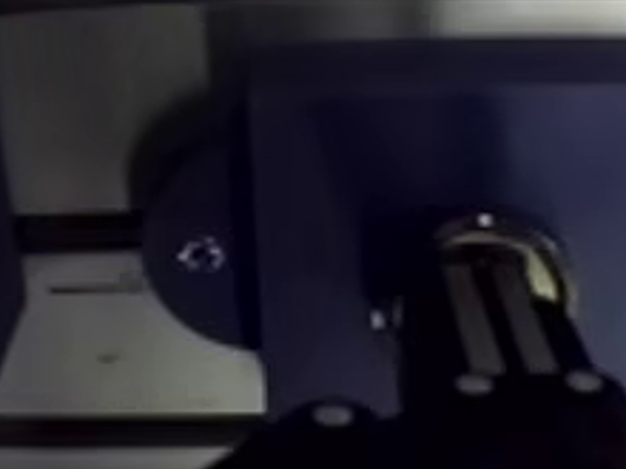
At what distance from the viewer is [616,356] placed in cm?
19.4

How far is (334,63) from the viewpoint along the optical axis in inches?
7.11

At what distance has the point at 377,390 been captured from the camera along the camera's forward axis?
197mm

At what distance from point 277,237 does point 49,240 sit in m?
0.058

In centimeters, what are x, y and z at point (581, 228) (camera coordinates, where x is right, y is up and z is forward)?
(4.6, 0.1, 18.2)

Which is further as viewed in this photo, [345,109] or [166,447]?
[166,447]

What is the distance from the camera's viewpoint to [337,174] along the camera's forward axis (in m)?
0.177

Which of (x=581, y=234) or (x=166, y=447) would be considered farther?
(x=166, y=447)

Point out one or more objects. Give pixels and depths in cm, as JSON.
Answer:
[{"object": "bearing", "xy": [499, 243], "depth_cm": 17.9}, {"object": "dark blue housing", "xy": [351, 157], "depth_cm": 17.6}]

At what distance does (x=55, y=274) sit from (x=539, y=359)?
0.353 feet

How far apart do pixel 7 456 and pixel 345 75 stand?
125mm

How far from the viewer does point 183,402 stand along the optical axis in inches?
9.08

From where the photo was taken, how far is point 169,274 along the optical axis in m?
0.204

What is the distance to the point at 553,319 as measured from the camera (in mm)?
163

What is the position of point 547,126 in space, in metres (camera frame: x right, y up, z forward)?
(0.038, 0.017, 0.174)

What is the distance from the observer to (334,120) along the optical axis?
0.173 m

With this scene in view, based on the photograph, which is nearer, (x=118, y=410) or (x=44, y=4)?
(x=44, y=4)

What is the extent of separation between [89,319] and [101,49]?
0.059 m
